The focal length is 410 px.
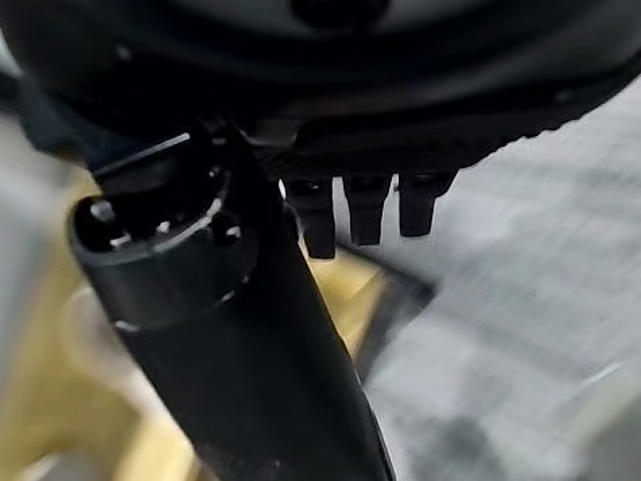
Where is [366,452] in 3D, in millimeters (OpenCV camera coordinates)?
(10, 45, 83)

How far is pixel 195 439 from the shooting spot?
0.074 meters

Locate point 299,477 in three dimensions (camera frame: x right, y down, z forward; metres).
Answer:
(-0.004, 0.046, 0.076)

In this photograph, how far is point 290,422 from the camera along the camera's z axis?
0.236 feet

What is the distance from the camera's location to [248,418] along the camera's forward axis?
70 mm

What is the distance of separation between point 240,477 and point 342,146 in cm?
6.4

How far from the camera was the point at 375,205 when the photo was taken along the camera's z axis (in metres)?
0.132

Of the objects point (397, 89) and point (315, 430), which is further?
point (315, 430)

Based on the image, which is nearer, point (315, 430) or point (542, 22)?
point (542, 22)

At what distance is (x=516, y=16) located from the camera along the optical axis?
48 millimetres

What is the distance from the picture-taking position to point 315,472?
0.077 m

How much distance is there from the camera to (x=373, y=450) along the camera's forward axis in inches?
3.37

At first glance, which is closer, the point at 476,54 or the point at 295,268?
the point at 476,54

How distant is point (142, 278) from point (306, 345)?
30mm

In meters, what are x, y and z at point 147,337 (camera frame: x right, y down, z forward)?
(-0.027, 0.015, 0.063)

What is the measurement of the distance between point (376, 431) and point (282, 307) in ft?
0.137

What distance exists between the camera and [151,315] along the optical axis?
0.200 feet

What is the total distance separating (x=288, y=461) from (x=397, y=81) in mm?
67

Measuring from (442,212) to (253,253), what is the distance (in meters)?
0.536

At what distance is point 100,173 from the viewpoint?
6.0 centimetres

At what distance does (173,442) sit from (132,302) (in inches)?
12.77
